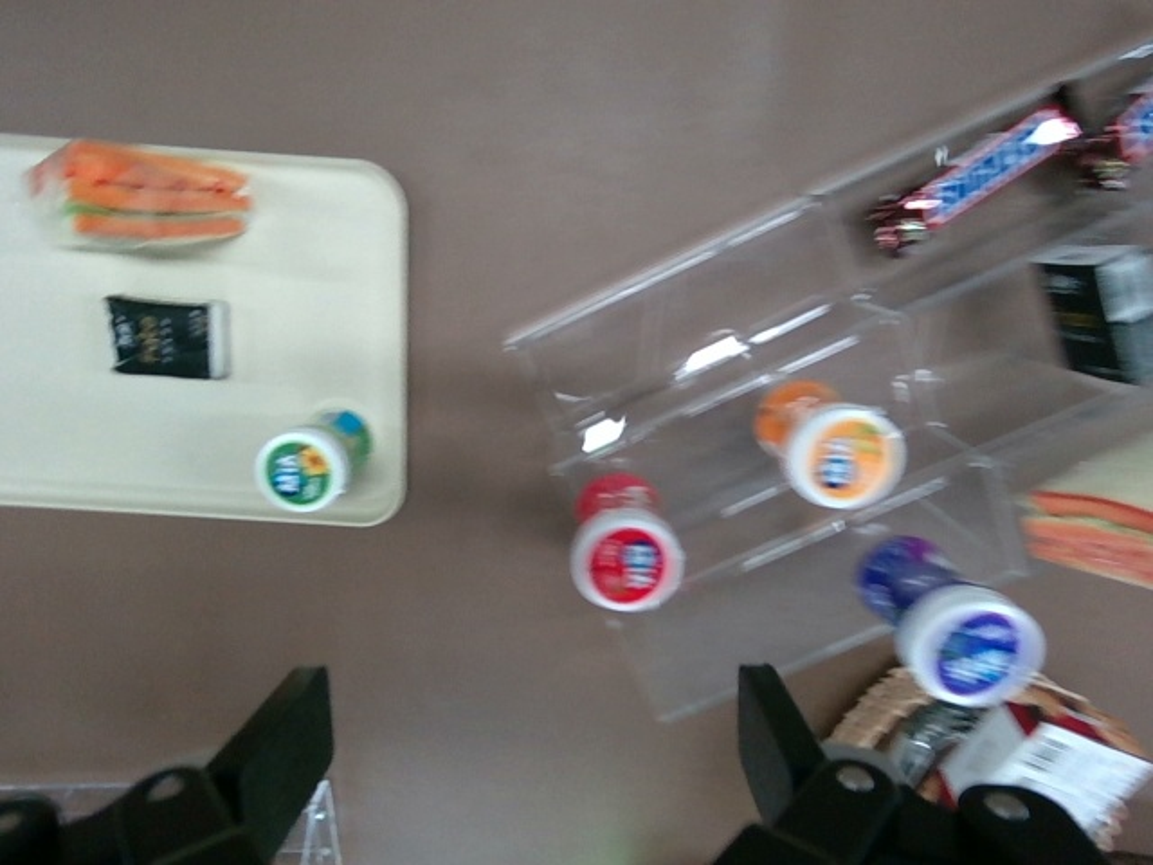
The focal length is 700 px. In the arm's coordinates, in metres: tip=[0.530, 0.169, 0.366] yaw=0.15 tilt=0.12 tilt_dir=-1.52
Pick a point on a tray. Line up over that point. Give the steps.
Tray: pixel (341, 291)
Spot straight below the gripper: (578, 383)
Error right in the picture ≈ -0.169 m
Error up in the picture ≈ 0.071 m
Picture right, in the arm's axes = (cos(yaw), sin(yaw)) = (cos(0.15), sin(0.15)) = (0.989, 0.149)
Picture up, in the arm's axes = (-sin(yaw), cos(yaw)) = (-0.149, 0.989)
Move = error right · picture right + error up · picture up = -0.169 · (0.989, 0.149) + 0.071 · (-0.149, 0.989) = (-0.178, 0.045) m
Goal = tip + move = (0.530, 0.169) + (-0.178, 0.045) = (0.352, 0.214) m
Length of the move = √((-0.178)² + 0.045²) = 0.184 m
Lined up already (within 0.02 m)? 0.184 ≥ 0.02, so no
